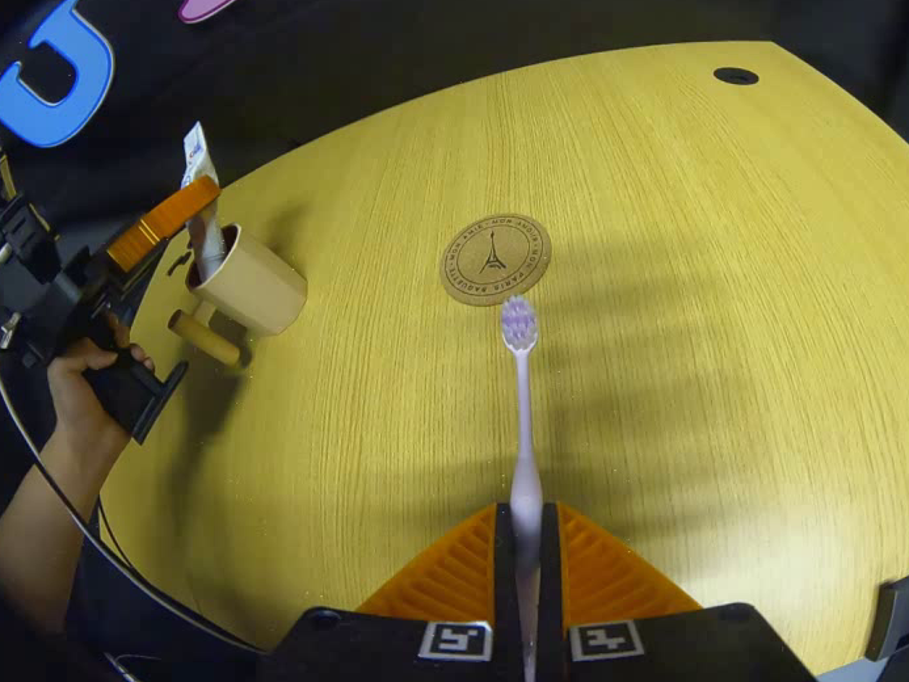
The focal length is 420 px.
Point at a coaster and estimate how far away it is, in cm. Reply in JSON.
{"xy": [492, 265], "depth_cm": 31.7}
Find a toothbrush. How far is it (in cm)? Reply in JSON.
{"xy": [527, 534], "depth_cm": 12.8}
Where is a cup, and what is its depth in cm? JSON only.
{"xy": [253, 287], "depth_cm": 31.4}
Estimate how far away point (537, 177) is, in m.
0.358
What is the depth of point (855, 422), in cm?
18.3
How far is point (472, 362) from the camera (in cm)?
28.4
